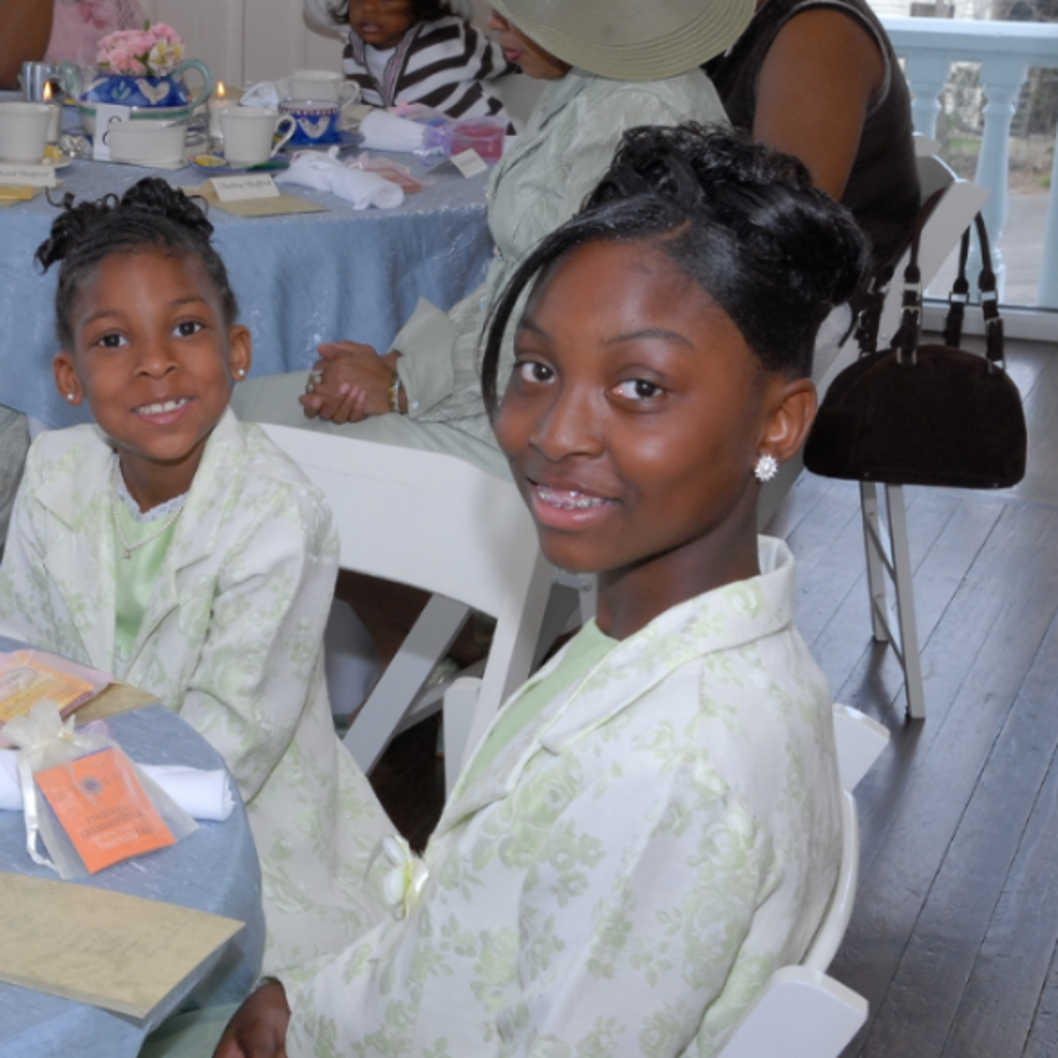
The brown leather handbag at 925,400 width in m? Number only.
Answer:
0.27
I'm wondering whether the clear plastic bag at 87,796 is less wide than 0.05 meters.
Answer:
No.
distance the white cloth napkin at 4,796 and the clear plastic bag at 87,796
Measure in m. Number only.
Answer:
0.06
